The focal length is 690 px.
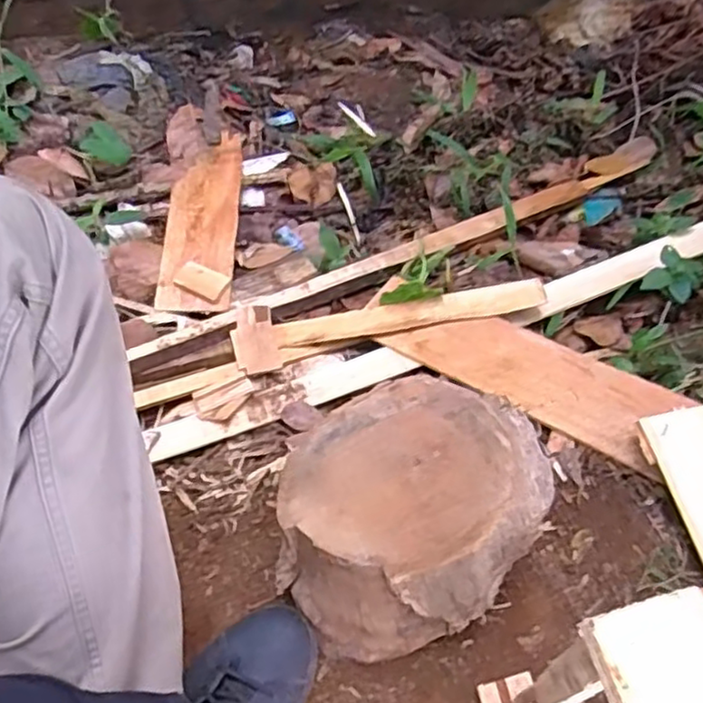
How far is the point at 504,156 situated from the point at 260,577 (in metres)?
0.858

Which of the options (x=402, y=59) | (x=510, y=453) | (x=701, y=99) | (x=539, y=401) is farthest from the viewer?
(x=402, y=59)

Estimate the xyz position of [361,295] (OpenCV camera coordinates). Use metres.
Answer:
(0.014, -0.083, 1.018)

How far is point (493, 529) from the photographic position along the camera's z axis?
51.1 centimetres

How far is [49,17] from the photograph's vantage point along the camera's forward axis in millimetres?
1453

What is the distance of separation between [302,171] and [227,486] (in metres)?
0.577

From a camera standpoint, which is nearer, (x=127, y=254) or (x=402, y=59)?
(x=127, y=254)

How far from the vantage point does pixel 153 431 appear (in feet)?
2.814

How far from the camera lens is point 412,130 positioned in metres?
1.231

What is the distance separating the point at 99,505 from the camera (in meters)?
0.424

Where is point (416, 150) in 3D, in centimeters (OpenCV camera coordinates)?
(11.5, -35.5, 121.3)

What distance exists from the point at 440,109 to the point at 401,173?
0.178 metres

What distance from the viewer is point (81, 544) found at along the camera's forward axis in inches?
16.35

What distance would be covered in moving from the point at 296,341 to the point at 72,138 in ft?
1.709

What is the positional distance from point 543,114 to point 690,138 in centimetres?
26.2

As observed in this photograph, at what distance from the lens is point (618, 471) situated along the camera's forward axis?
73.1cm

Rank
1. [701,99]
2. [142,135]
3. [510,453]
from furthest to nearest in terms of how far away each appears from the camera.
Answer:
[701,99] → [142,135] → [510,453]

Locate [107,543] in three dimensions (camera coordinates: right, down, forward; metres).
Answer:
(-0.153, 0.120, 0.430)

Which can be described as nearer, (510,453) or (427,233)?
(510,453)

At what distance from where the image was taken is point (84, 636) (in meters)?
0.417

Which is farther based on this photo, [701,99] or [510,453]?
[701,99]

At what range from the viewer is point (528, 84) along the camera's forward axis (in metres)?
1.369

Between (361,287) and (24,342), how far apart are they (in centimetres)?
67.8
